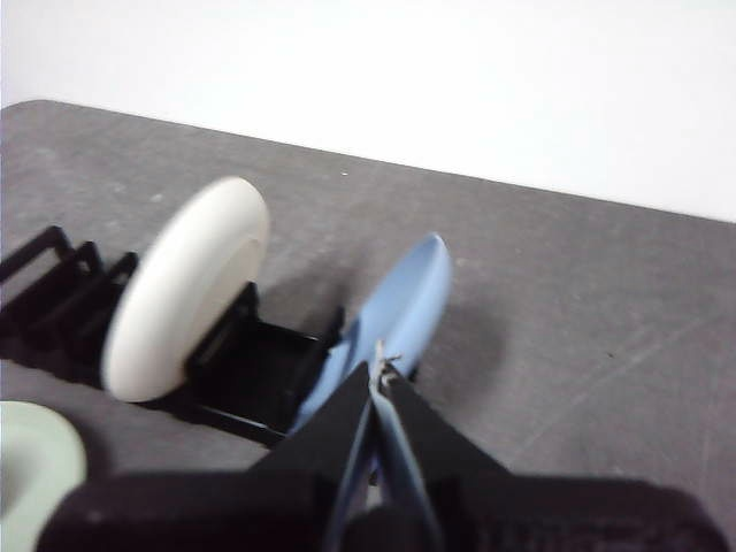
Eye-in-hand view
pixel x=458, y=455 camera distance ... 8.5 cm.
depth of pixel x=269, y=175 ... 76.1 cm.
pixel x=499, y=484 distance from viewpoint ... 5.7 cm.
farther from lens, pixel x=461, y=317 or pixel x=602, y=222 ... Pixel x=602, y=222.
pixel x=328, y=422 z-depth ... 9.5 cm.
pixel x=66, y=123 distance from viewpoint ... 87.9 cm.
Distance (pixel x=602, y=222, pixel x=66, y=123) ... 86.2 cm.
